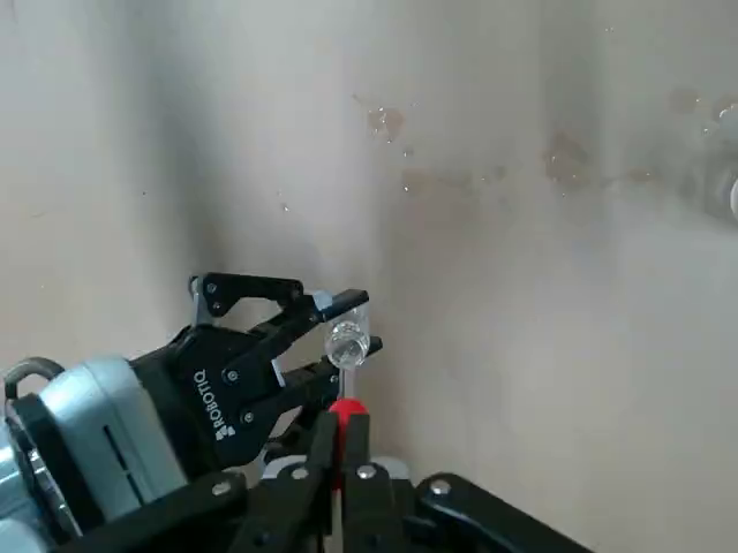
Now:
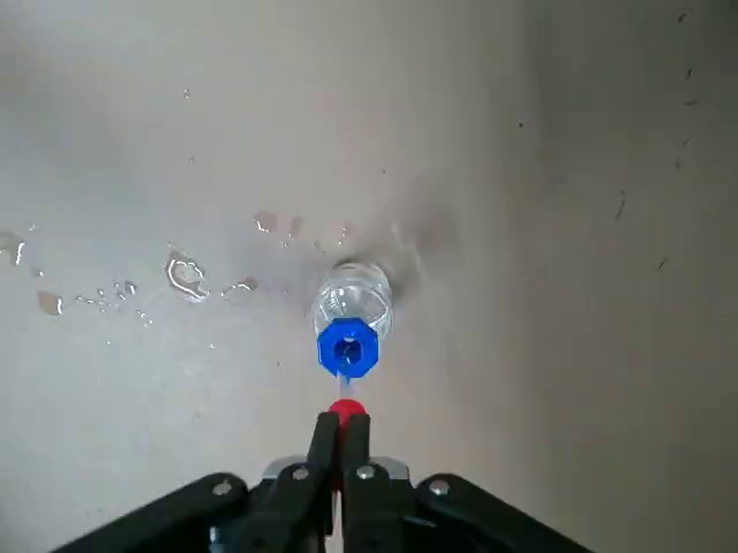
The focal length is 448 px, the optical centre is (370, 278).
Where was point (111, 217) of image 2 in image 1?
[500, 94]
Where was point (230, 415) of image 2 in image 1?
[570, 323]
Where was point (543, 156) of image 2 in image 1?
out of view
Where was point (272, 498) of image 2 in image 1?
on the gripper
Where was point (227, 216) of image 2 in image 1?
[635, 95]
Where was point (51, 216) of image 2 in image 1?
[439, 92]
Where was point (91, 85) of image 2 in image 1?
out of view
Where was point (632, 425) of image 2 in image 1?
out of view
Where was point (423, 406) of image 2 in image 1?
out of view
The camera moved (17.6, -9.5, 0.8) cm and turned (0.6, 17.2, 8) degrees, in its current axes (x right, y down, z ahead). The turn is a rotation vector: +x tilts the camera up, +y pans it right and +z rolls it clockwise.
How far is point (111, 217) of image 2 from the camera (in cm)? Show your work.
Same point in image 1: (500, 94)
Lens distortion: small
With the camera's turn undone = (500, 94) rotated by (-0.6, -17.2, -8) degrees = (337, 99)
Parallax in x = 337 - 111 = 226 px
Pixels from centre = 337 - 370 = -33 px
Depth = (focal length * move right - pixels from centre * move ahead) / parallax = (448 * 17.6 - (-33) * 0.8) / 226 = (7884.8 - (-26.4)) / 226 = 7911.2 / 226 = 35.0 cm
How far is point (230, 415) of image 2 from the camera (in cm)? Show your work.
Same point in image 1: (570, 323)
Lens distortion: small
With the camera's turn undone = (570, 323) rotated by (-0.6, -17.2, -8) degrees = (428, 307)
Parallax in x = 428 - 230 = 198 px
Pixels from centre = 428 - 370 = 58 px
Depth = (focal length * move right - pixels from centre * move ahead) / parallax = (448 * 17.6 - 58 * 0.8) / 198 = (7884.8 - 46.4) / 198 = 7838.4 / 198 = 39.6 cm
